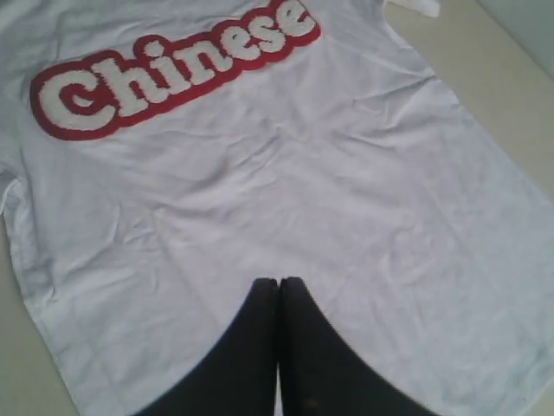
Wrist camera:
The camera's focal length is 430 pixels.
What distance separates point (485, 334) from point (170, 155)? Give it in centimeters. Around 33.4 cm
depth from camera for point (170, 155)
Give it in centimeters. Around 40.4 cm
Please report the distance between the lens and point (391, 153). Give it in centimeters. Around 44.8 cm
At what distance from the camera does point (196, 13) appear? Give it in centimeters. Around 46.6 cm
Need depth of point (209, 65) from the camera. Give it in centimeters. Around 44.5 cm
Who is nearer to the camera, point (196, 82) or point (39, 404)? Point (39, 404)
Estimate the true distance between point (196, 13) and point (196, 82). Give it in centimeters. Around 8.8 cm
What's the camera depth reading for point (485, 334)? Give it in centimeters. Around 39.2 cm
